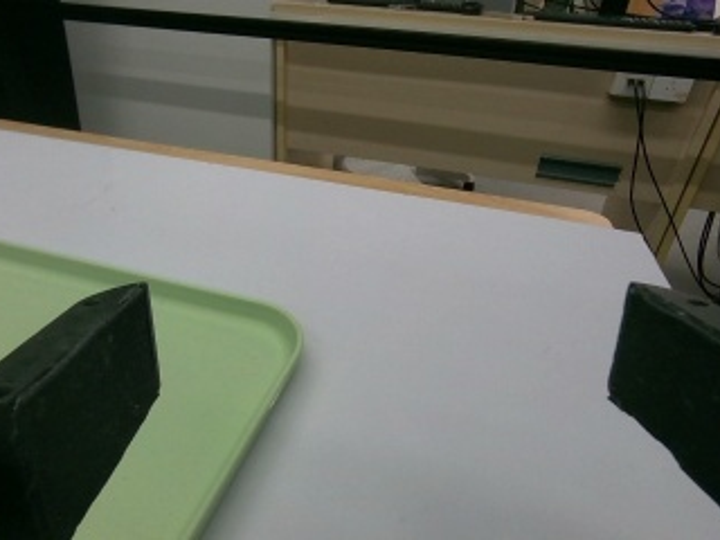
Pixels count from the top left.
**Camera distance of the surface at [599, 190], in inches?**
Roughly 52 in from the viewpoint.

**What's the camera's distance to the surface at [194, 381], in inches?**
I'd say 9 in.

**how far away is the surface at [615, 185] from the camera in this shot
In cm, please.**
Depth: 130 cm.

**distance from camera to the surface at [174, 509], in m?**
It's roughly 0.16 m from the lens.

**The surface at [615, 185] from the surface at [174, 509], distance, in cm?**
Around 138 cm, point to point.

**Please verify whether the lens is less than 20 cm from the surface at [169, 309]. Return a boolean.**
false

